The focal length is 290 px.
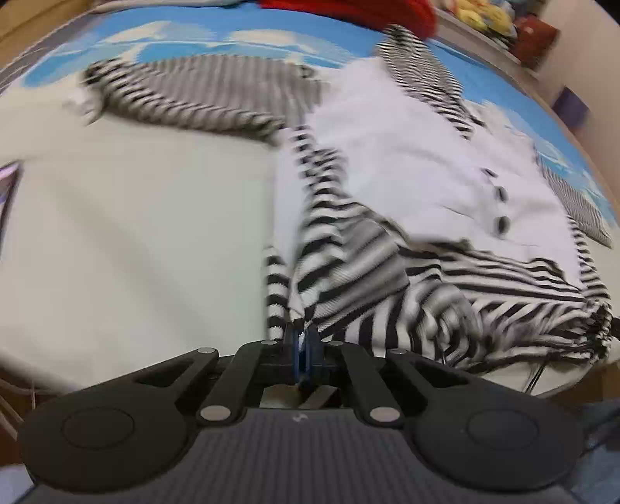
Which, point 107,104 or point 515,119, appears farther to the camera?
point 515,119

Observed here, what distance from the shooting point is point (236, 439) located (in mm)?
51

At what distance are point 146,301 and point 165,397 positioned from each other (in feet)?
0.409

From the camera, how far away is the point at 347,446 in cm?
4.9

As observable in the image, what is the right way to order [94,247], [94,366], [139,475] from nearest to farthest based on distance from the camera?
[139,475], [94,366], [94,247]

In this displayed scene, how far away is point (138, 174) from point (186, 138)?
6.1 centimetres

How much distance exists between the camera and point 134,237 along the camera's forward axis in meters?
0.186

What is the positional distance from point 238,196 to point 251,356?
0.157m

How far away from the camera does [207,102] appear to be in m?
0.265

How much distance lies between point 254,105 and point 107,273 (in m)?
0.223

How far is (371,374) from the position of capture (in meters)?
0.079

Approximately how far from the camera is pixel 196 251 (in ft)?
0.629

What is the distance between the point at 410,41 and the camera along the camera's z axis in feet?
1.730

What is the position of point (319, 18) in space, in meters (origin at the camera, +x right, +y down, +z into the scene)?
(0.048, -0.669, 0.597)

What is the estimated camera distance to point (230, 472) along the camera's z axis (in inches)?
1.62

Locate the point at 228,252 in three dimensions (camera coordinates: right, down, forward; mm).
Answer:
(-51, -4, 196)

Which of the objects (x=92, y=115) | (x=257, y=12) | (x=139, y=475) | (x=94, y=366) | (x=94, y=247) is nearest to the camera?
(x=139, y=475)

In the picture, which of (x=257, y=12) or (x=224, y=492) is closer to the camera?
(x=224, y=492)

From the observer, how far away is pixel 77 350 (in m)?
0.137

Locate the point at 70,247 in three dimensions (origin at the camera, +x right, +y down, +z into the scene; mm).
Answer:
(-177, -9, 168)

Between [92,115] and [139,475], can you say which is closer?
[139,475]

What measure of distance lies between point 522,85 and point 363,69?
1.376 m

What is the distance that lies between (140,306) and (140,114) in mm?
215
